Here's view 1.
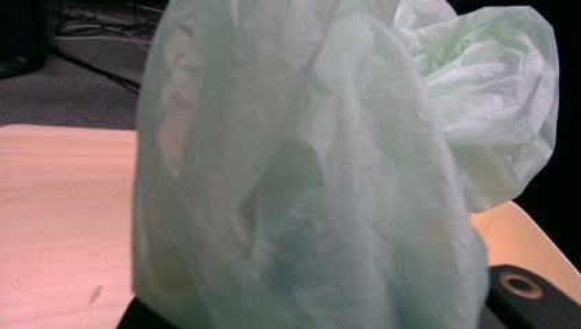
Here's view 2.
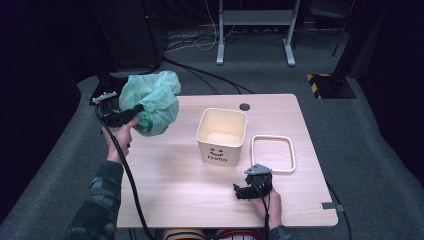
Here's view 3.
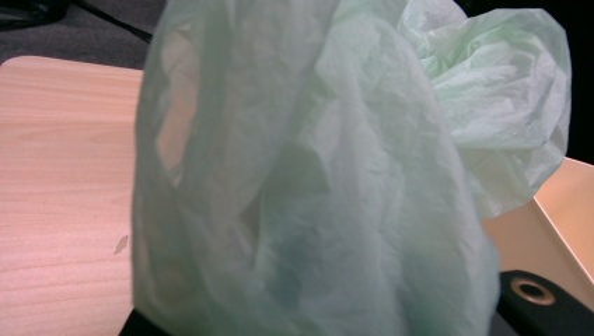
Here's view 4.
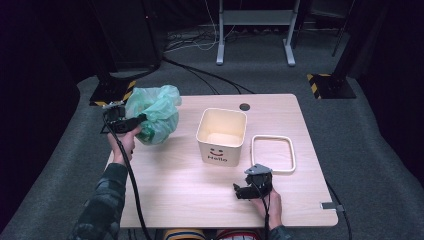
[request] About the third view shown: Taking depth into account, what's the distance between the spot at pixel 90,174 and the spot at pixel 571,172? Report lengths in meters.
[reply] 0.44
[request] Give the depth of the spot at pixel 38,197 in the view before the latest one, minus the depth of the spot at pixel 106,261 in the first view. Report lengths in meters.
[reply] -0.05
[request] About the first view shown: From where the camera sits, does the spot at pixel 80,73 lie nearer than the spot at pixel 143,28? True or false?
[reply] true
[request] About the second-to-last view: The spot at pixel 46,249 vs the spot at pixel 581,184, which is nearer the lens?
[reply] spot at pixel 46,249
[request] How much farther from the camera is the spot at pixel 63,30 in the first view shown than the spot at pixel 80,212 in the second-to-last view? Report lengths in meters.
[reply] 1.31
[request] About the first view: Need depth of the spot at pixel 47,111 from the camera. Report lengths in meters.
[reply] 1.15
